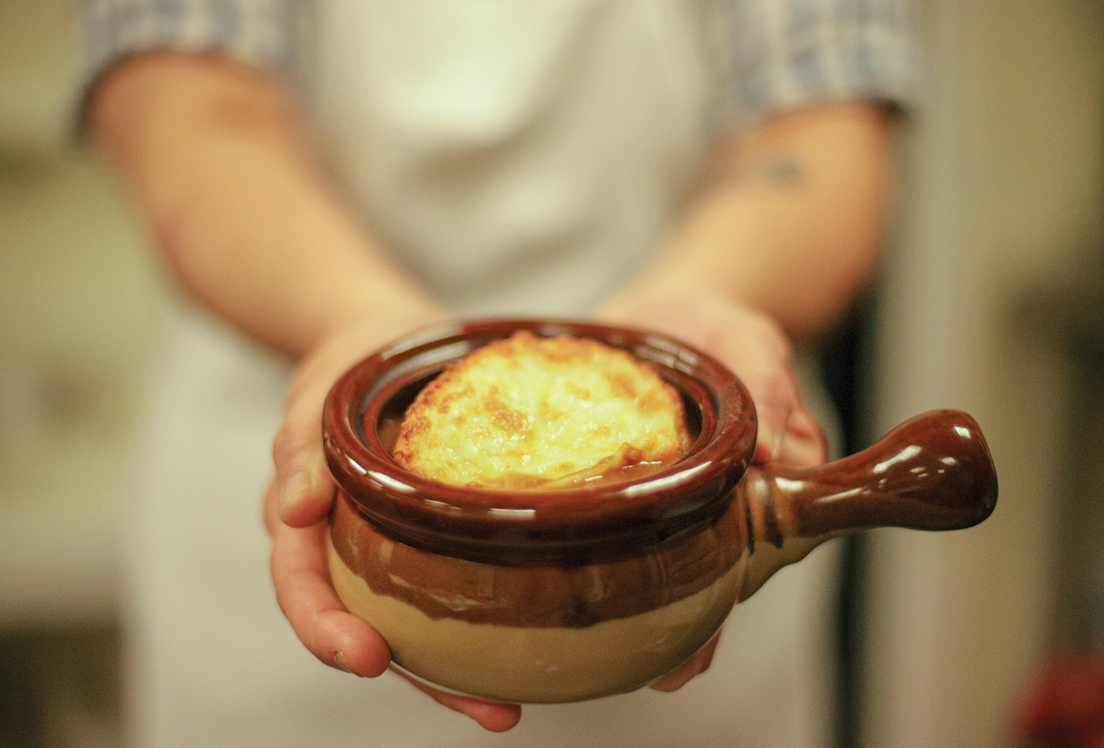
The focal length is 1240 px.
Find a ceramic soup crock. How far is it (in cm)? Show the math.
Location: (599, 541)
Endpoints: (329, 552), (991, 486)
Apparent size = √((991 − 329)² + (552 − 486)²) = 665 px
Actual size ≈ 17.8 cm
Depth = focal length × actual size / apparent size = 1240 × 17.8 / 665 = 33.2 cm
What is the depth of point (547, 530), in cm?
31.0
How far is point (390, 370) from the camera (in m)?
0.392
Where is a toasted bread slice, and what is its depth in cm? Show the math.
Location: (541, 415)
Endpoints: (400, 430), (680, 401)
Apparent size = √((680 − 400)² + (430 − 401)²) = 281 px
Actual size ≈ 8.3 cm
Depth = focal length × actual size / apparent size = 1240 × 8.3 / 281 = 36.6 cm
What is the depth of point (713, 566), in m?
0.335
